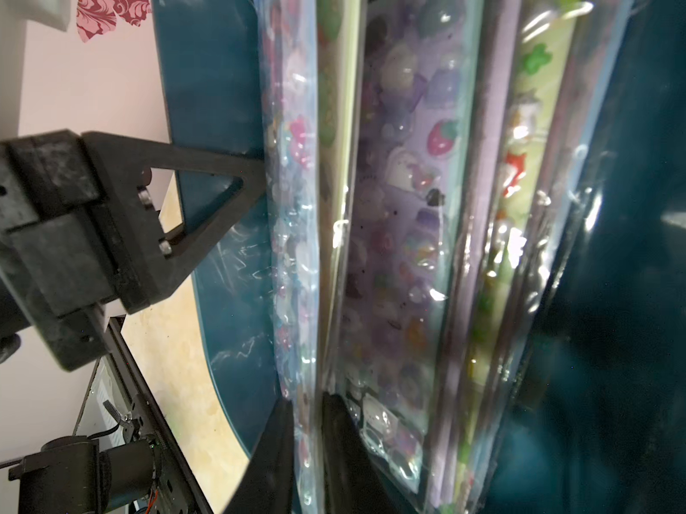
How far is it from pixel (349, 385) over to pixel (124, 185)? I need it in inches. 5.2 in
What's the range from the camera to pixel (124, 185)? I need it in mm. 95 mm
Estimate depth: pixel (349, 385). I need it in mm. 152 mm
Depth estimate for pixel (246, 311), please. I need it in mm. 159 mm
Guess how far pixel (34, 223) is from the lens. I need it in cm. 7.9 cm
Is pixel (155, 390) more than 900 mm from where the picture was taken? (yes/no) no
